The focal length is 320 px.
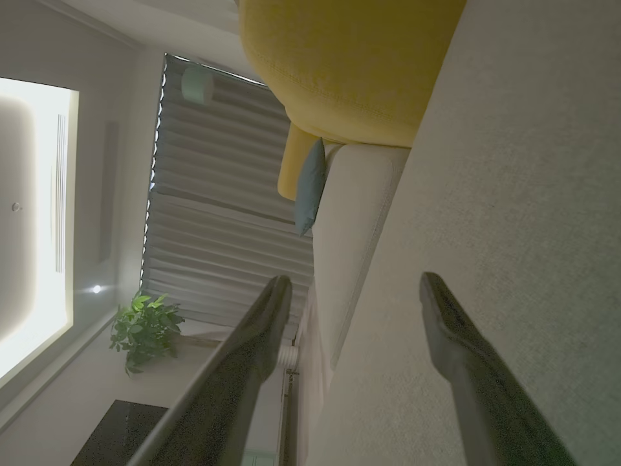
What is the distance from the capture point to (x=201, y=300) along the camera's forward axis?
428.2 cm

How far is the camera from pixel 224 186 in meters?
3.889

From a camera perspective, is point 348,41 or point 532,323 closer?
point 532,323

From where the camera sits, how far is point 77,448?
2457mm

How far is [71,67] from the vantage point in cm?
273.0

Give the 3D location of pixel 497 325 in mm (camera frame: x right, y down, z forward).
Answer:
(109, 54, 170)

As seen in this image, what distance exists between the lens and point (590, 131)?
14.4 cm

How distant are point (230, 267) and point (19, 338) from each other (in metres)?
2.048

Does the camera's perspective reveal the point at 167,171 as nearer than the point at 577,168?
No

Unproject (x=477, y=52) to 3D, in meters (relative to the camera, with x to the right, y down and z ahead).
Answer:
(0.156, -0.169, 0.290)

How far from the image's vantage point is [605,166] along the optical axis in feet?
0.433

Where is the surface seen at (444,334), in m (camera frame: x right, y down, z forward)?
(0.034, 0.026, 0.077)

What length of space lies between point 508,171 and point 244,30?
500mm

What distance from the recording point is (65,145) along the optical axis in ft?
9.472

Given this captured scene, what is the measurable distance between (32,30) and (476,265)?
3119 millimetres

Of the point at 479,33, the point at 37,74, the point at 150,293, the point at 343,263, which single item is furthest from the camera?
the point at 150,293

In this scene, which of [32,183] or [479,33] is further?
[32,183]

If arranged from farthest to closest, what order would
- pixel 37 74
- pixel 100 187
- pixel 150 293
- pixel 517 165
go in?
1. pixel 150 293
2. pixel 100 187
3. pixel 37 74
4. pixel 517 165

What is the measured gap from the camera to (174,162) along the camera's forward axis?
12.565 ft

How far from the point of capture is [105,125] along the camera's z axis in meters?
3.347

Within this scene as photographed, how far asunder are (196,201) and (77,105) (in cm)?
138.7

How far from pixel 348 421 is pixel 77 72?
3.432 meters

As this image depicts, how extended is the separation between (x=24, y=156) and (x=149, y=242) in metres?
1.573
